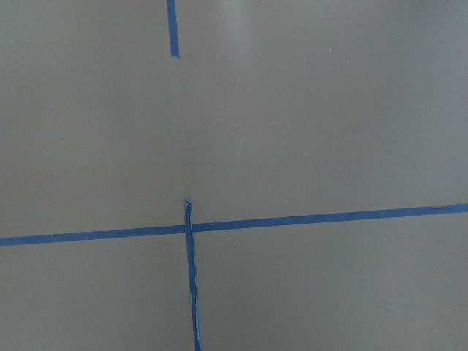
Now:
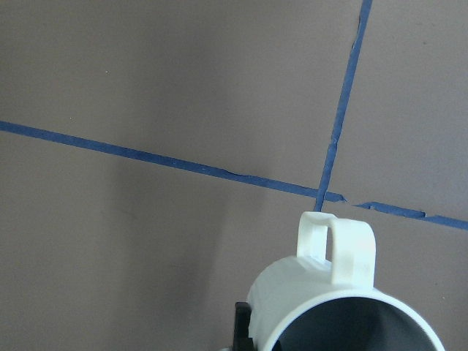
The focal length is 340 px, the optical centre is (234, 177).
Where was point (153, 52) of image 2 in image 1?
[339, 126]
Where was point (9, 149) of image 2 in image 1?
[241, 242]
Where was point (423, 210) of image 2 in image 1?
out of view
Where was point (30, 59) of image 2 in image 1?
[241, 163]
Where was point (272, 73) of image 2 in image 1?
[444, 112]
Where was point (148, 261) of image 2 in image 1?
[383, 307]
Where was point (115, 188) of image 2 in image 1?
[337, 250]
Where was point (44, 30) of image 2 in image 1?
[246, 136]
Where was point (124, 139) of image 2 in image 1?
[334, 206]
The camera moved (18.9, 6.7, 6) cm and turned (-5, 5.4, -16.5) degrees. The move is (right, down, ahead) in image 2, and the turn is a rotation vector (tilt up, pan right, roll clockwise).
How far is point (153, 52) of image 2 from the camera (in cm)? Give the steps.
Match in image 1: (339, 126)
Lens distortion: small
Without the rotation = (339, 126) rotated by (5, -5.4, 16.5) degrees = (320, 125)
Shift in x = 320 − 153 = 167 px
Pixels from centre = 320 − 234 = 86 px
Depth = (focal length × move right − pixels from centre × move ahead) ÷ shift = (340 × 18.9 − 86 × 6) ÷ 167 = (6426 − 516) ÷ 167 = 5910 ÷ 167 = 35.4 cm
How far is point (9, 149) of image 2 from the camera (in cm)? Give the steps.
Match in image 1: (241, 242)
Lens distortion: small
Without the rotation = (241, 242) rotated by (5, -5.4, 16.5) degrees = (195, 207)
Shift in x = 195 − 9 = 186 px
Pixels from centre = 195 − 234 = -39 px
Depth = (focal length × move right − pixels from centre × move ahead) ÷ shift = (340 × 18.9 − (-39) × 6) ÷ 186 = (6426 − (-234)) ÷ 186 = 6660 ÷ 186 = 35.8 cm
